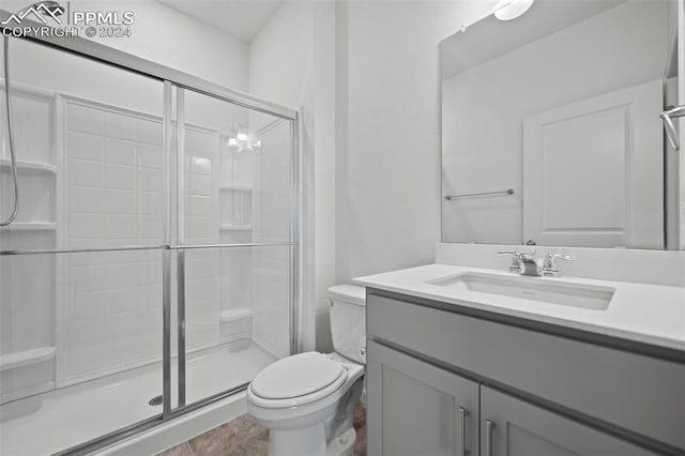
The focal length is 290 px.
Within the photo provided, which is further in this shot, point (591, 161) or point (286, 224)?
point (286, 224)

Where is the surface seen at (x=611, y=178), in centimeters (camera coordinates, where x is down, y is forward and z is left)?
(-17, 101, -93)

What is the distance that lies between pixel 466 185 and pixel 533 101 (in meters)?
0.42

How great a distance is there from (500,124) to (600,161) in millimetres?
405

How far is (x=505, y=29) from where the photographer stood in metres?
1.28

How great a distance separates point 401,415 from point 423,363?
0.71ft

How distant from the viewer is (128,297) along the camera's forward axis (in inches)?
74.0

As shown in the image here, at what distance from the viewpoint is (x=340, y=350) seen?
160cm

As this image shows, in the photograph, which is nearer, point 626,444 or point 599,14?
point 626,444

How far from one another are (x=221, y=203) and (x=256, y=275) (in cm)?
58

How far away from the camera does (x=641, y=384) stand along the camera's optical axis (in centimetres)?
53

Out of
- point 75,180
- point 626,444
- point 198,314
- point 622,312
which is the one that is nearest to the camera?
point 626,444

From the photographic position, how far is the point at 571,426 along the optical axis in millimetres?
604

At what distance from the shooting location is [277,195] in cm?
203

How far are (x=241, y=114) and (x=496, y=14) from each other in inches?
58.3

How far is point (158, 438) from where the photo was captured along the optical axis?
1367 mm

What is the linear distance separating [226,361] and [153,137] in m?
1.52

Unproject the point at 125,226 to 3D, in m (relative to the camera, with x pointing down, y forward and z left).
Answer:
(-0.01, 1.72, 1.28)

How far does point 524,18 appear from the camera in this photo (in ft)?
4.03

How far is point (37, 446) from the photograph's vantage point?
4.15ft

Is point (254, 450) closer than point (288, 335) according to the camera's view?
Yes

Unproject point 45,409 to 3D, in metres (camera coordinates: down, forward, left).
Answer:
(0.95, 1.51, 1.55)

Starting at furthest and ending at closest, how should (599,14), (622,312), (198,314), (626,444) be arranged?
(198,314)
(599,14)
(622,312)
(626,444)
